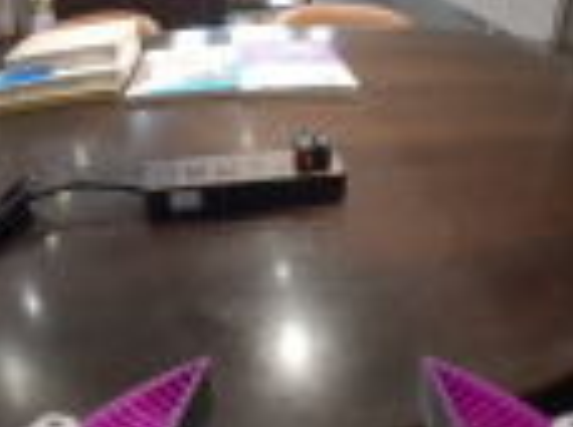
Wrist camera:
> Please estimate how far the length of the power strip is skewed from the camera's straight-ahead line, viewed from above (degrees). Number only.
78
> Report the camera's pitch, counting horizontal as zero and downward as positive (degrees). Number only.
39
